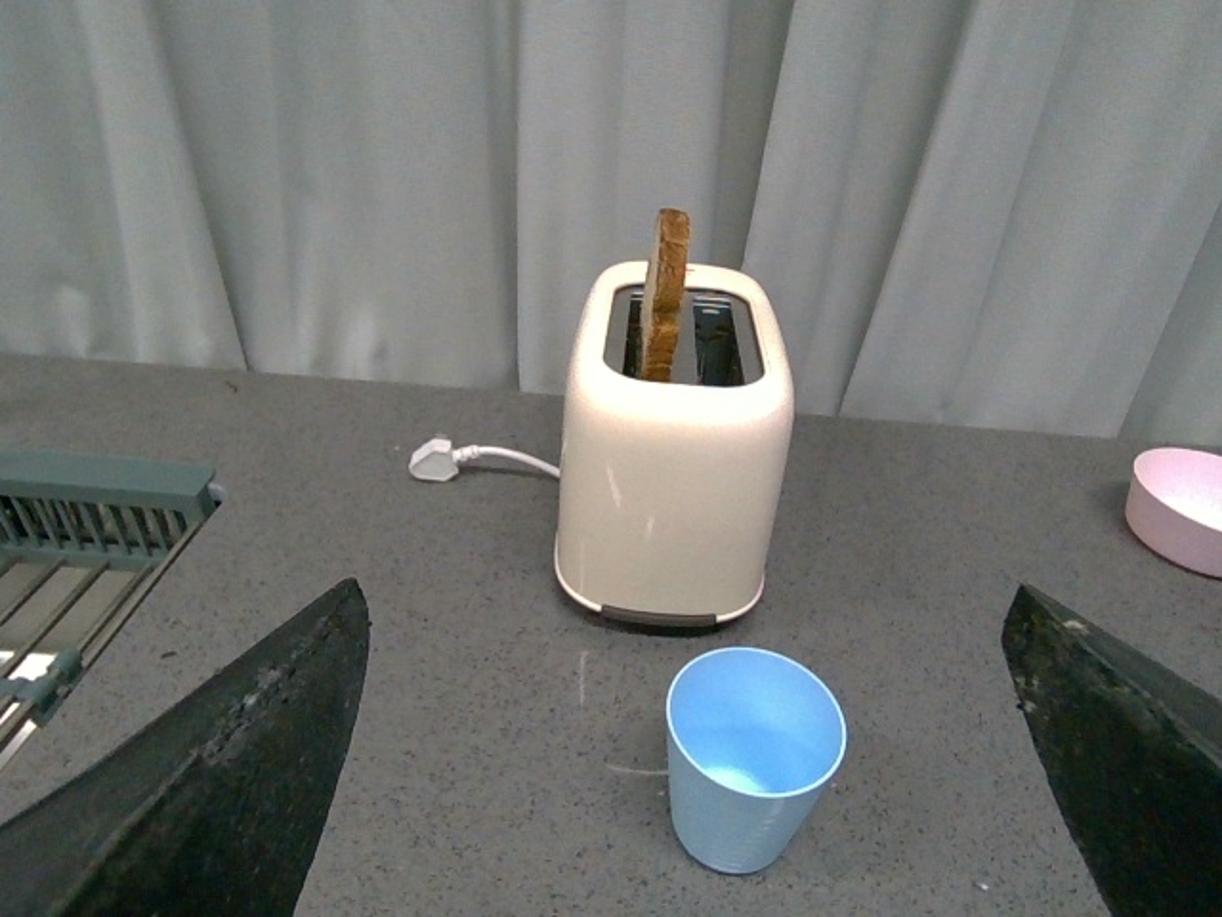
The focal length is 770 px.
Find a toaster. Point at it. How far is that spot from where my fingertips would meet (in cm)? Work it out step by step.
Where the fingertips would meet: at (687, 608), depth ≈ 10.2 cm
Toaster: at (673, 478), depth ≈ 40.7 cm
Forward = object depth − fingertip depth = 40.7 − 10.2 = 30.5 cm
Right of the fingertips ≈ 2.3 cm
Down from the fingertips ≈ -1.4 cm
Distance = √(forward² + right² + down²) = √(30.5² + 2.3² + (-1.4)²) = 30.6 cm
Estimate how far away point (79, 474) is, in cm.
57.4
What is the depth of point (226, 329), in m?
0.721
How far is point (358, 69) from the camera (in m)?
0.585
